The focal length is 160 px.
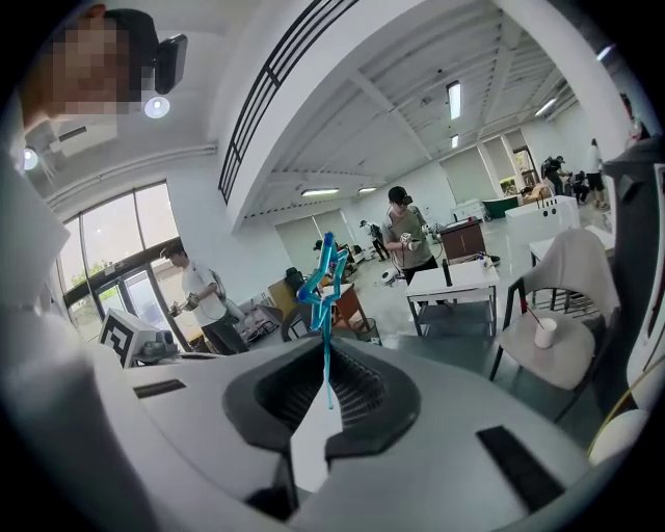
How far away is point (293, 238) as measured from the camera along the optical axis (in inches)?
192.79

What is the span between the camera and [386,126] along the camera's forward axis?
2.198 metres

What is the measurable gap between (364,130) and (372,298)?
306.3cm

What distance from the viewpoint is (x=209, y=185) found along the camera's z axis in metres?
3.341

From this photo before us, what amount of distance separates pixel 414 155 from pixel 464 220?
2.798m

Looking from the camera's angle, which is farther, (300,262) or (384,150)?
(300,262)

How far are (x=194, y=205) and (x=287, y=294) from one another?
342.7 cm

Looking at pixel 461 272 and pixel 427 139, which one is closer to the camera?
pixel 461 272

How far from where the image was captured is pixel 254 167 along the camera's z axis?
75.04 inches

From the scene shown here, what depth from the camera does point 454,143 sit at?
9.392 feet

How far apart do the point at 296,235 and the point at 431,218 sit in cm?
471.8

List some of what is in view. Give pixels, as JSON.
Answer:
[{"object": "white cup", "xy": [546, 333]}, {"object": "star", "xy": [323, 273]}]

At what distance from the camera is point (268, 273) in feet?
13.467

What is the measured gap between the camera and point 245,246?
3824mm

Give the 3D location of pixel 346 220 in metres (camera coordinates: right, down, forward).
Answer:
(0.643, -1.671, 6.187)

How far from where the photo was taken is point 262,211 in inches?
160.87

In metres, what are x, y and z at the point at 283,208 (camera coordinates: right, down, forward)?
(-1.481, -1.680, 4.638)

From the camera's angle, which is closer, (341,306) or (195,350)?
(341,306)
